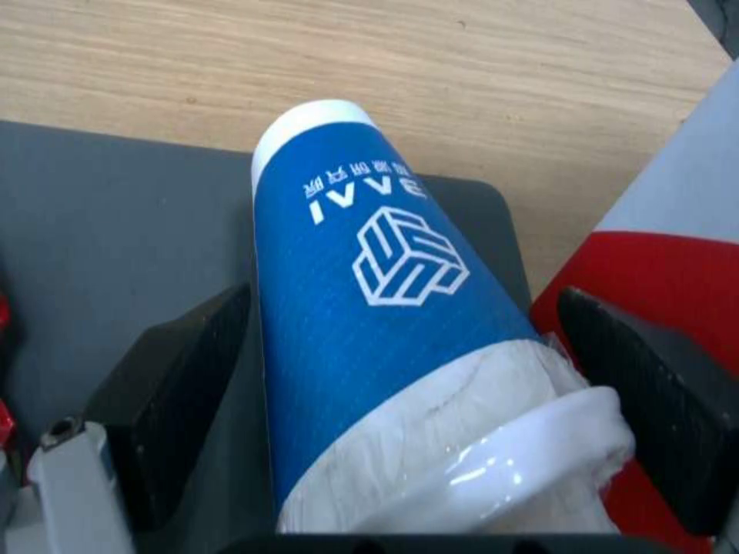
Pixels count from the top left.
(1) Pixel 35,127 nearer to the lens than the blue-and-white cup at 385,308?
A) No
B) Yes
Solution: A
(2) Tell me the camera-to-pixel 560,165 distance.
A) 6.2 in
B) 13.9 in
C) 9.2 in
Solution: C
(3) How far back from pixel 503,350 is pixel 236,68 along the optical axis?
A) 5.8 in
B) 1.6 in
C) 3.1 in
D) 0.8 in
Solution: A
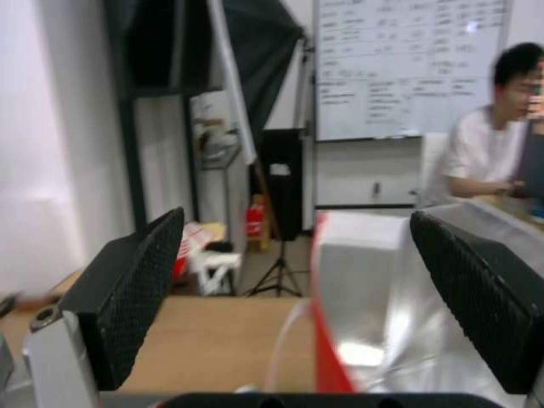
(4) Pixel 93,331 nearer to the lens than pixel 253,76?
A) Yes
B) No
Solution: A
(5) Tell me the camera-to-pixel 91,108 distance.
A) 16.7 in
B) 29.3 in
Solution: B
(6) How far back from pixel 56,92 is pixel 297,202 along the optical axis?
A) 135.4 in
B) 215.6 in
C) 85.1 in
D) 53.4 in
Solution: C
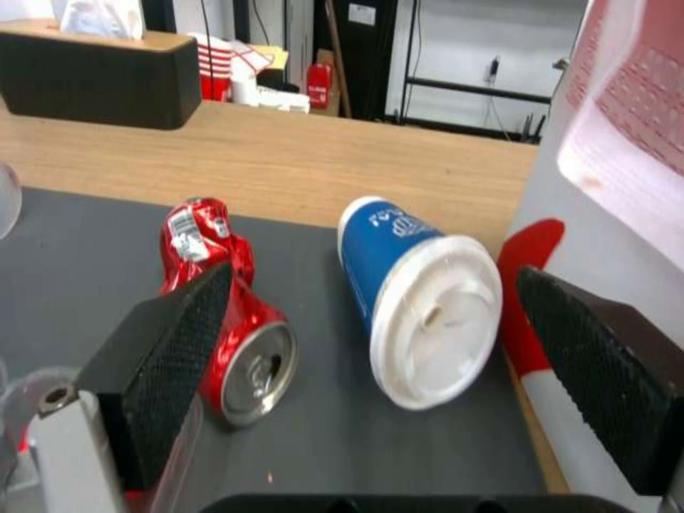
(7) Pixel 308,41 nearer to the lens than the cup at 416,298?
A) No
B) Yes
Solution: A
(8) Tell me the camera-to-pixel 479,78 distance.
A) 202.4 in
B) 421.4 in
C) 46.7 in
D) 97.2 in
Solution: D
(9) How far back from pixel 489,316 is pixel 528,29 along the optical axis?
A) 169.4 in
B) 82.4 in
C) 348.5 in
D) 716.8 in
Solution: B
